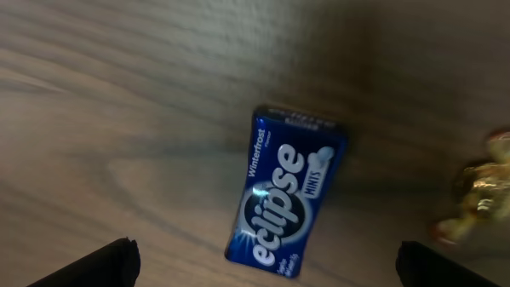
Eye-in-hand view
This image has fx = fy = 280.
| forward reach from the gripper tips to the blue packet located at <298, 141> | 0.035 metres |
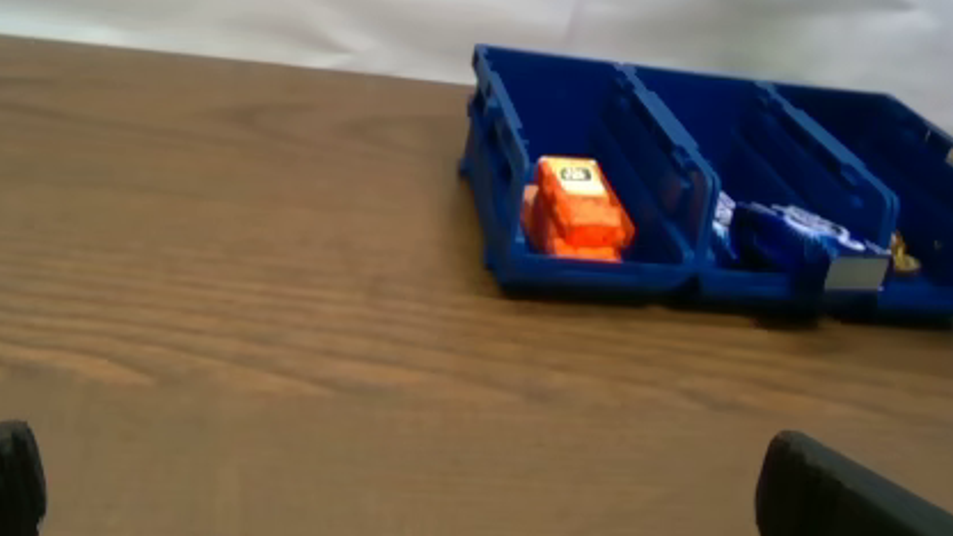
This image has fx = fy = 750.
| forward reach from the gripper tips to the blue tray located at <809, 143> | 0.340 metres |
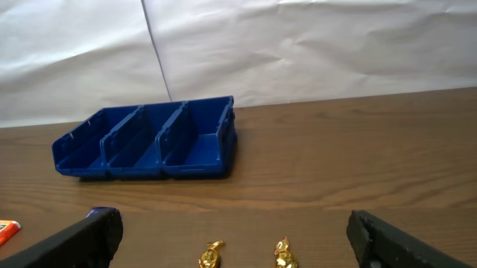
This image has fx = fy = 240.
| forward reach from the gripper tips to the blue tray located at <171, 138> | 0.277 metres |
